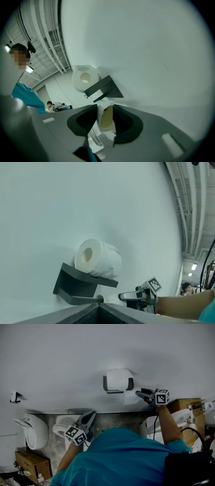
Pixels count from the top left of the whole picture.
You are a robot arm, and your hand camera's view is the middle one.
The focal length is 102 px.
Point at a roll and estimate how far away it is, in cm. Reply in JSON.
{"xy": [95, 259], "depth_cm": 24.5}
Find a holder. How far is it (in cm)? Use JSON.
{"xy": [77, 284], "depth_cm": 33.0}
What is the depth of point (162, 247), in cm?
100.6
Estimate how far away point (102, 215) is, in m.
0.373
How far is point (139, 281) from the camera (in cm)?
66.2
